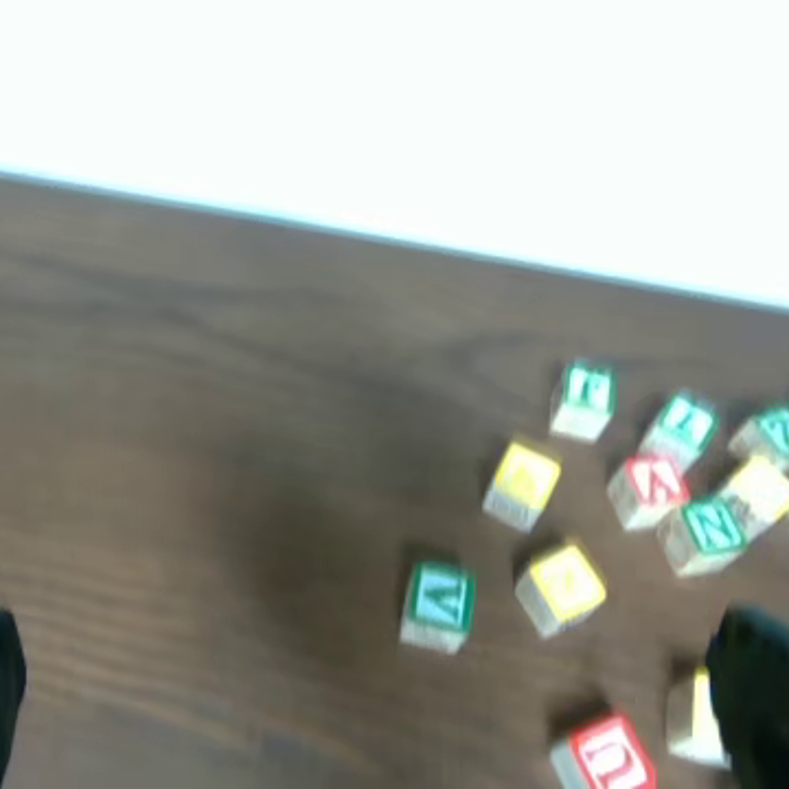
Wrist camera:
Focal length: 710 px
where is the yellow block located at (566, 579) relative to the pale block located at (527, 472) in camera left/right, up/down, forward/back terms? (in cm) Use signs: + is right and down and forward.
(+1.2, +5.1, -3.3)

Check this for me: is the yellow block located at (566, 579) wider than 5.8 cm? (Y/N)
N

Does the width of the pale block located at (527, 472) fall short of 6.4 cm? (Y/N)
Y

